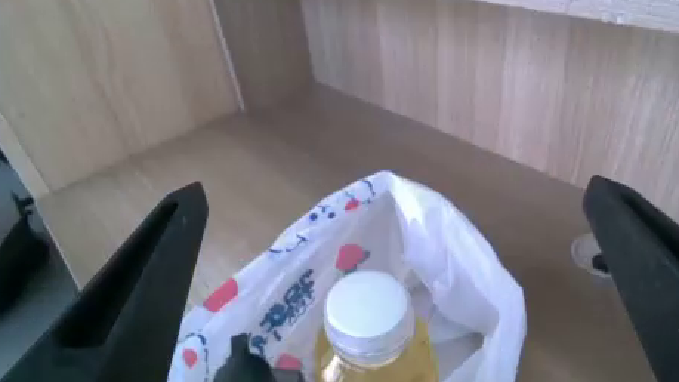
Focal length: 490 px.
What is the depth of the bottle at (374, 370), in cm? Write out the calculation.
True size ≈ 5.3 cm
Edges: (317, 370), (437, 370)
Apparent size = 437 - 317 = 120 px
Distance from the camera = focal length · true size / apparent size = 490 · 5.3 / 120 = 21.6 cm
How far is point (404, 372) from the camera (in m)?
0.205
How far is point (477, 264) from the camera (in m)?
0.359
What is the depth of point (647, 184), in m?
0.481
